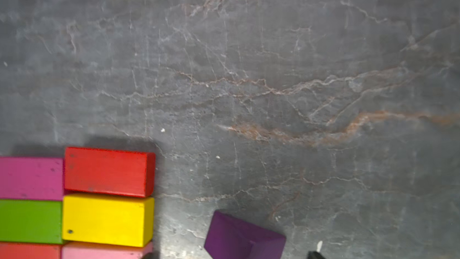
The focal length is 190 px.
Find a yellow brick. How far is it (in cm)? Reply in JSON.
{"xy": [100, 219], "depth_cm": 13.2}
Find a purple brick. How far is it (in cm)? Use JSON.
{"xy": [244, 247], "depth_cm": 11.5}
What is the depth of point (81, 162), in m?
0.13
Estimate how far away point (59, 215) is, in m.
0.13
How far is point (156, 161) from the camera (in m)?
0.14
